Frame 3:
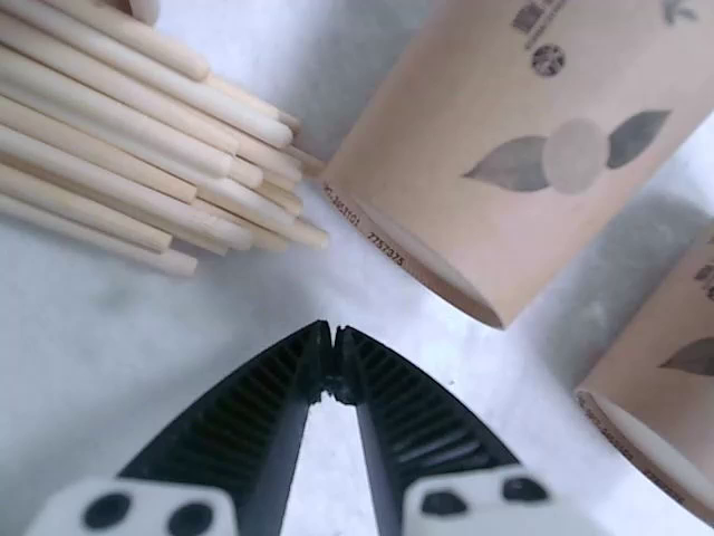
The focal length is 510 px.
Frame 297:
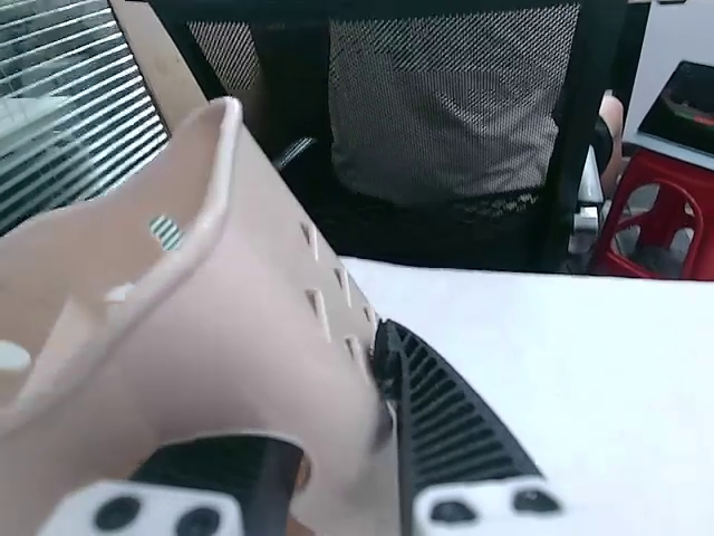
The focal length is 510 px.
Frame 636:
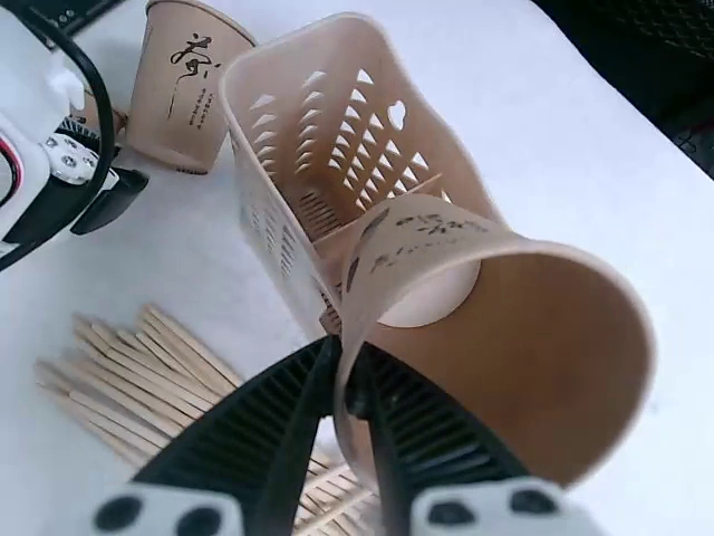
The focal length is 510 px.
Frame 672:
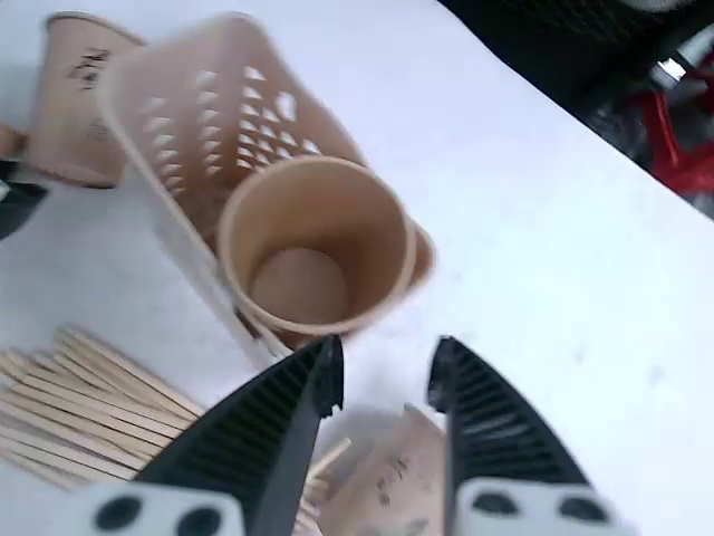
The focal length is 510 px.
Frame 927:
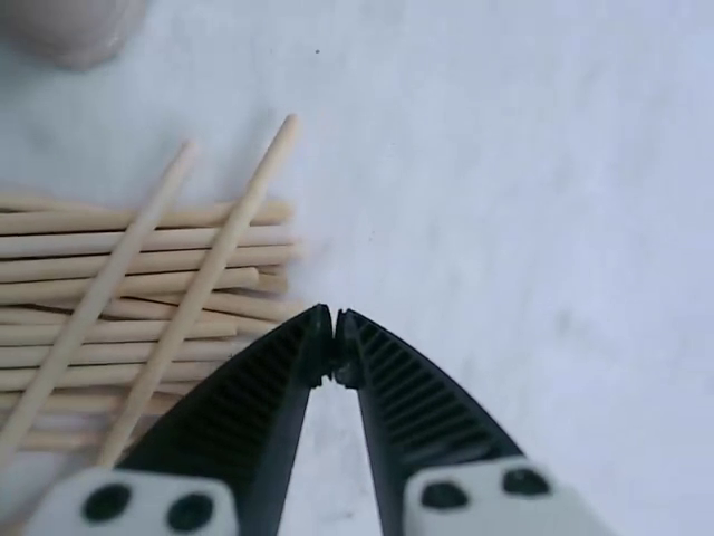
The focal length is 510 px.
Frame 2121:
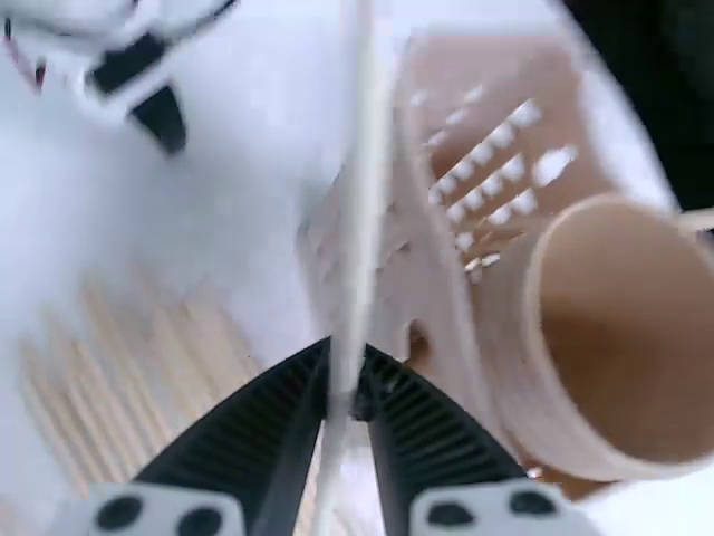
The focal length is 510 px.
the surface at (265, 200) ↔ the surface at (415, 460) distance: 26.0 cm.
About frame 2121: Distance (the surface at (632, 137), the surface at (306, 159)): 29.5 cm.
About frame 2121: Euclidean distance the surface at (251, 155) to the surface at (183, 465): 27.2 cm.
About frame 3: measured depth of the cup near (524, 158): 10.5 cm.
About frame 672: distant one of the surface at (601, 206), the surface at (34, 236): The surface at (601, 206).
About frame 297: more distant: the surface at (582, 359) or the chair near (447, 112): The chair near (447, 112).
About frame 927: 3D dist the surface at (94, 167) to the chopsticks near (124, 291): 4.1 cm.
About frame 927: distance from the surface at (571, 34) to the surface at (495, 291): 9.8 cm.
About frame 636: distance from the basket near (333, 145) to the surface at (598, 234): 22.8 cm.
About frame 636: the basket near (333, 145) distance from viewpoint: 31.9 cm.
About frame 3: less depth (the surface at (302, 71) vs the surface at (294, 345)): The surface at (294, 345).
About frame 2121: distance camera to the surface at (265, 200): 32.7 cm.
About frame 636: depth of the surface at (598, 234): 40.2 cm.
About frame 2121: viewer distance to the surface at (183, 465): 8.5 cm.
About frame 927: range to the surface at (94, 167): 16.0 cm.
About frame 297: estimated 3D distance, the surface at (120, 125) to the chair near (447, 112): 61.4 cm.
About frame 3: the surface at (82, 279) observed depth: 14.4 cm.
